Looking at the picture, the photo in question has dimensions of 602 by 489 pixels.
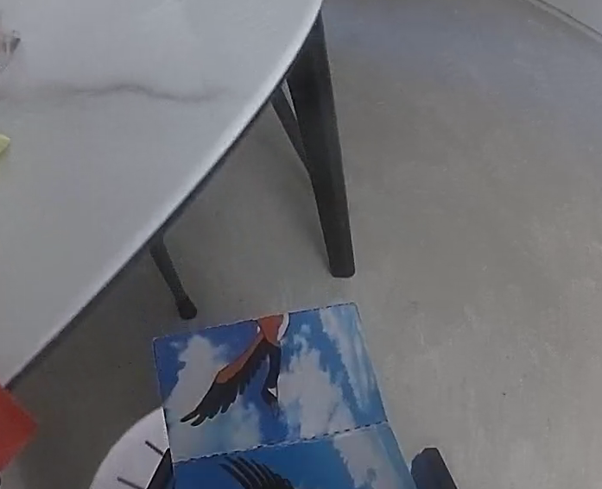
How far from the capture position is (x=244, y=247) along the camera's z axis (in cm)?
120.0

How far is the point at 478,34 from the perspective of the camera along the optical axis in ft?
5.441

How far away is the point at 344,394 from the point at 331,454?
0.043 ft

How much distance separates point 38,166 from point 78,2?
253mm

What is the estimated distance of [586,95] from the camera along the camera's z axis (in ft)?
4.835

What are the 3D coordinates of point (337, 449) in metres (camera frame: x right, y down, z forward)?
(0.007, 0.040, 0.100)

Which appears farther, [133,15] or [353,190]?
[353,190]

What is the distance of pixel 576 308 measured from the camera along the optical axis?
1066 millimetres

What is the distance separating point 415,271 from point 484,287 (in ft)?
0.513

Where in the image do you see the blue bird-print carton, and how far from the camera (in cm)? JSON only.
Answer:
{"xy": [294, 452], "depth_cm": 9.9}

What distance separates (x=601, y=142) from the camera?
1355mm

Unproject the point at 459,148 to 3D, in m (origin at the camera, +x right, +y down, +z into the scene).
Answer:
(0.412, -0.260, 1.346)

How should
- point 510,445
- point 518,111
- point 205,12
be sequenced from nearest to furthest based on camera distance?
point 205,12
point 510,445
point 518,111

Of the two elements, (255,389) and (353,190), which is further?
(353,190)

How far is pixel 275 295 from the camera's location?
3.696 ft

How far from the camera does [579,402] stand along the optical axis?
3.098 feet

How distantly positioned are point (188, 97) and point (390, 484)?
0.322 metres

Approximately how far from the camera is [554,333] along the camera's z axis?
1036mm
